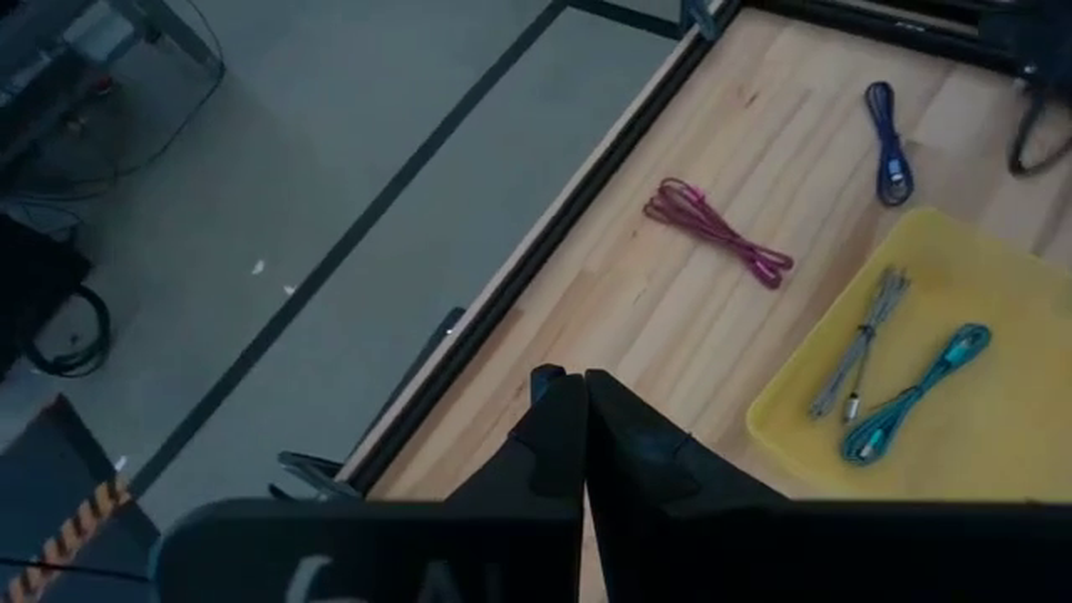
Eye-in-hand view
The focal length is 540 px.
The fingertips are 0.41 m off the table.
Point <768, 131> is 0.00 m above the table.
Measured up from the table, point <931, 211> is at 0.02 m.
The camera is 0.52 m above the table.
